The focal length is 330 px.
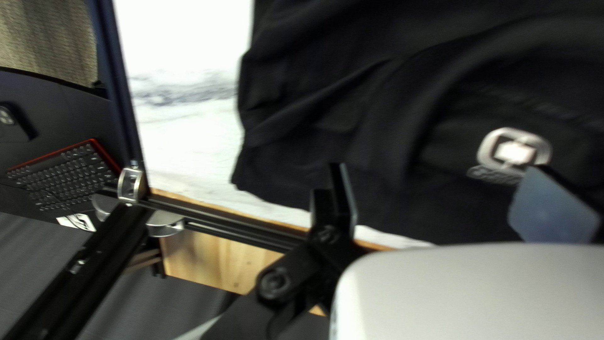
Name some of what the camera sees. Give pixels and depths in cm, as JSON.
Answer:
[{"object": "keyboard", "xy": [63, 177], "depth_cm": 64.6}, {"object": "shirt", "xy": [352, 94], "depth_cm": 21.8}]

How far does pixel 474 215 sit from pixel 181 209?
0.901 ft

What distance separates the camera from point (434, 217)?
10.85 inches

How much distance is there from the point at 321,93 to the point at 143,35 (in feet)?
0.444

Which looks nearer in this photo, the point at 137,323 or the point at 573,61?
the point at 573,61

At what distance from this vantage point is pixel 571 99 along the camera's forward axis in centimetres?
17.7

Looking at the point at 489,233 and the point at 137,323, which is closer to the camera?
the point at 489,233

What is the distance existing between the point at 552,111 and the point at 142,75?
27.3cm

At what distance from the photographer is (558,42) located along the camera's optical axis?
0.545ft

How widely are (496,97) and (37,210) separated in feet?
2.954

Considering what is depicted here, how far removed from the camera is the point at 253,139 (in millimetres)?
257

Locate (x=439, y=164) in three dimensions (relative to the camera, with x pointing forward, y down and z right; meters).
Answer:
(0.219, -0.005, 0.097)

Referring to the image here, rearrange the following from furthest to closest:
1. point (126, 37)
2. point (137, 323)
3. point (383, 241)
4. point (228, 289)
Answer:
point (137, 323)
point (228, 289)
point (383, 241)
point (126, 37)

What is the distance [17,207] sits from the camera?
0.764 meters

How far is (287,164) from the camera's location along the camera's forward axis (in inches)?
10.96

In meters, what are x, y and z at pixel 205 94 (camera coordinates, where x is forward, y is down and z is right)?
(0.258, -0.060, -0.068)

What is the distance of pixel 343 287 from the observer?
7.5cm

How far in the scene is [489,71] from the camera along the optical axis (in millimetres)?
176
